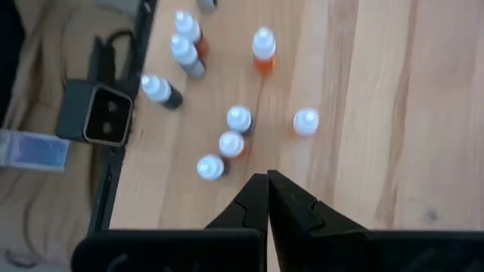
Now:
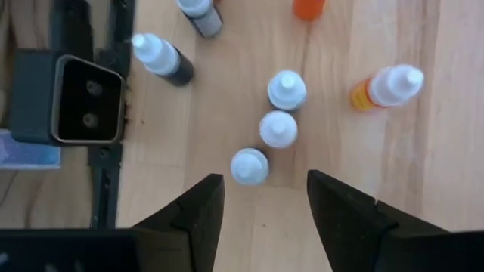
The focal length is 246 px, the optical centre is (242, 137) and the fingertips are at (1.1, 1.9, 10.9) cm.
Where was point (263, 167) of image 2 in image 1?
[219, 168]
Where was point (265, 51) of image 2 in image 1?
[232, 91]
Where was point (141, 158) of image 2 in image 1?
[138, 158]
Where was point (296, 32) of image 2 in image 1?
[254, 80]
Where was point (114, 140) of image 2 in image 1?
[121, 143]
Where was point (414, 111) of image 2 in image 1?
[331, 140]
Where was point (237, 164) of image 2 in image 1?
[201, 165]
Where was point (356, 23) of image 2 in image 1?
[295, 78]
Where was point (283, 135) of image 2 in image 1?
[233, 148]
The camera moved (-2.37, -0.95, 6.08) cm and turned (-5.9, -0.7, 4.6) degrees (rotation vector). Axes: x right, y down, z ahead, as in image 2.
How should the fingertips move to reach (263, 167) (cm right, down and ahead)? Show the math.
In image 1: (219, 168)
Lens distortion: small
Without the rotation = (219, 168) rotated by (5.9, 0.7, -4.6) degrees = (224, 144)
Shift in x = 224 - 263 = -39 px
Pixels from centre = 224 - 242 = -18 px
Depth = (focal length · move right - pixels from centre · move ahead) / shift = (246 · (-2.37) - (-18) · 6.08) / (-39) = (-583.02 - (-109.44)) / (-39) = -473.58 / (-39) = 12.1 cm
Right of the camera = (x - centre x) · depth / focal length = (263 - 242) · 12.1 / 246 = 1.0 cm
Down from the camera = (y - centre y) · depth / focal length = (167 - 137) · 12.1 / 246 = 1.5 cm
Offset = (right, down, depth) - fingertips = (1.0, 1.5, 12.1) - (1.1, 1.9, 10.9) = (-0.1, -0.4, 1.2) cm
Between the fingers? maybe
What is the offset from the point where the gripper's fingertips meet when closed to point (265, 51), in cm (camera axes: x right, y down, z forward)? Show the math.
In image 1: (232, 91)
Lens distortion: small
Without the rotation = (232, 91) rotated by (5.9, 0.7, -4.6) degrees = (230, 65)
Shift in x = 230 - 265 = -35 px
Pixels from centre = 230 - 242 = -12 px
Depth = (focal length · move right - pixels from centre · move ahead) / shift = (246 · (-2.37) - (-12) · 6.08) / (-35) = (-583.02 - (-72.96)) / (-35) = -510.06 / (-35) = 14.6 cm
Right of the camera = (x - centre x) · depth / focal length = (265 - 242) · 14.6 / 246 = 1.4 cm
Down from the camera = (y - centre y) · depth / focal length = (51 - 137) · 14.6 / 246 = -5.1 cm
Offset = (right, down, depth) - fingertips = (1.4, -5.1, 14.6) - (1.1, 1.9, 10.9) = (0.3, -7.0, 3.7) cm
Between the fingers? no
